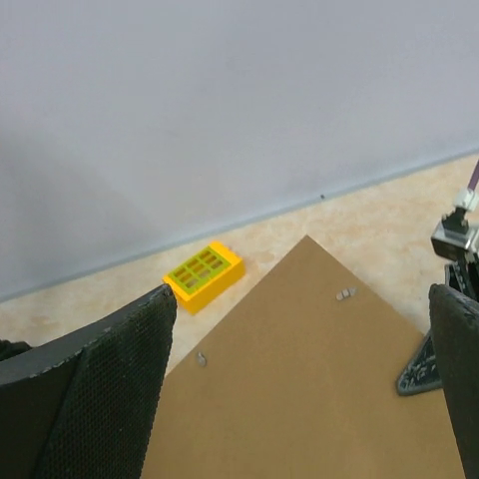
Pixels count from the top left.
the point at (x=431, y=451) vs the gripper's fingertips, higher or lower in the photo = lower
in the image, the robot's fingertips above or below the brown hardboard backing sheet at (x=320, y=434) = above
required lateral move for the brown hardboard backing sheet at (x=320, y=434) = right
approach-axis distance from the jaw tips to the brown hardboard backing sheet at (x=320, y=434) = 1.4in
